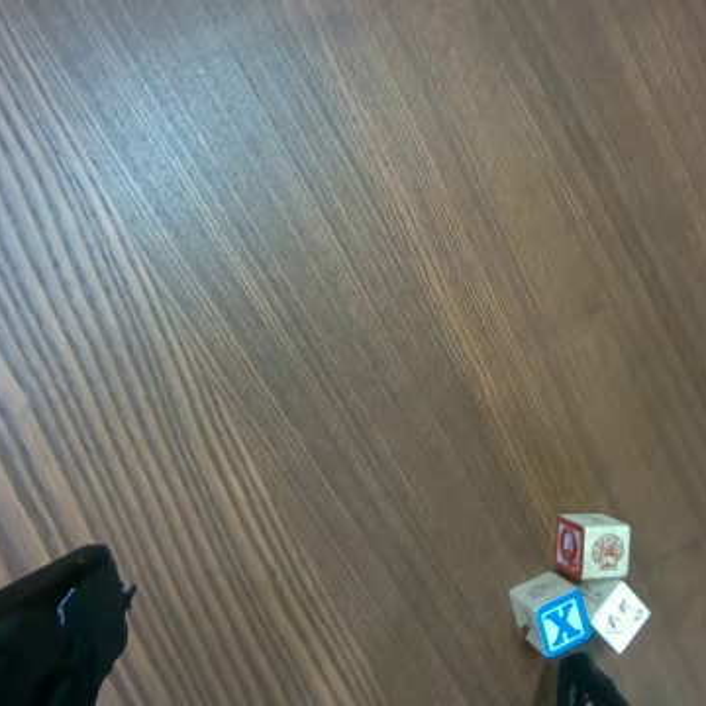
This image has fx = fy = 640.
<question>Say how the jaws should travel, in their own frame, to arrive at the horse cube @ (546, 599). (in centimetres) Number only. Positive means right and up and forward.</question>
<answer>[6.2, -19.8, 18.0]</answer>
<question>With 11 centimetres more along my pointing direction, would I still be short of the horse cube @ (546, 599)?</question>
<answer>yes</answer>
